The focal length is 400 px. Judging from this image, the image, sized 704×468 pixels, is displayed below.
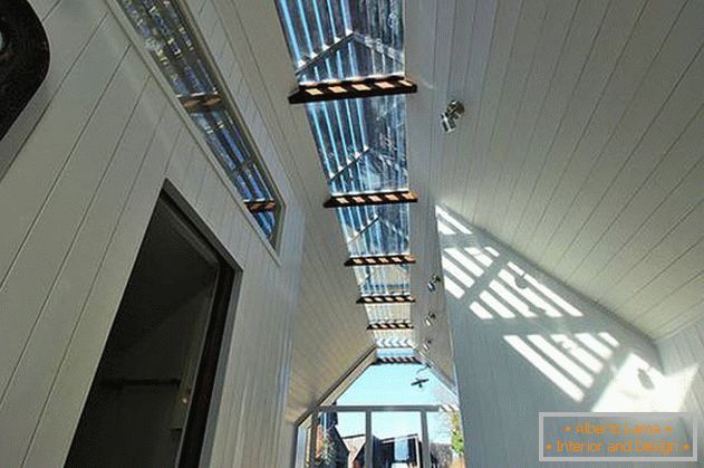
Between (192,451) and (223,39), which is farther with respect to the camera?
(223,39)

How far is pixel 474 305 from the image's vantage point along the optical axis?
116 inches

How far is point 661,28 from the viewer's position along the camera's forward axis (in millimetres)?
1303

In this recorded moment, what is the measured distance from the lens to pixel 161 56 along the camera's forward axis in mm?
1641

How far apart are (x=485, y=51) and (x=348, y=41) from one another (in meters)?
1.05

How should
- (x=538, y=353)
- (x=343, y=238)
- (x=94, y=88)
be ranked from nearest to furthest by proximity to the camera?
(x=94, y=88) → (x=538, y=353) → (x=343, y=238)

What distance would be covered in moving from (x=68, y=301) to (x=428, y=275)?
14.2ft

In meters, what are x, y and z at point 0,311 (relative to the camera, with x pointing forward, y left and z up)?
(0.87, 0.76, -0.17)

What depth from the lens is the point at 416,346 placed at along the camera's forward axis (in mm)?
8430

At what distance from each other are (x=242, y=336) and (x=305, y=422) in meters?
7.15

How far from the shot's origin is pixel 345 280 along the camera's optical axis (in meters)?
5.46

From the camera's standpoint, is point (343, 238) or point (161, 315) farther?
point (343, 238)

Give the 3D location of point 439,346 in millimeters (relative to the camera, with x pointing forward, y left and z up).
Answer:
(6816, -1471, -1905)

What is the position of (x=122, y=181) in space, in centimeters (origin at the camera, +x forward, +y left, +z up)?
(128, 73, 17)

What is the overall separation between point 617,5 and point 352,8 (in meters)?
1.60

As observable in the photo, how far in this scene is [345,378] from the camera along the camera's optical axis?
8500mm

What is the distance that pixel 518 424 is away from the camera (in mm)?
2473

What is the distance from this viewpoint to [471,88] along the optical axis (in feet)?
7.50

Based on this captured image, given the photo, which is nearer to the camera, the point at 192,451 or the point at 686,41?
the point at 686,41

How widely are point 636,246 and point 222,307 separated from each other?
2155 mm

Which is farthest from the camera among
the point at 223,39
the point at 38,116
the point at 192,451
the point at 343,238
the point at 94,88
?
the point at 343,238

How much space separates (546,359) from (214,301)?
6.90 ft

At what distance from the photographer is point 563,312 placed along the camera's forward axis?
276 cm
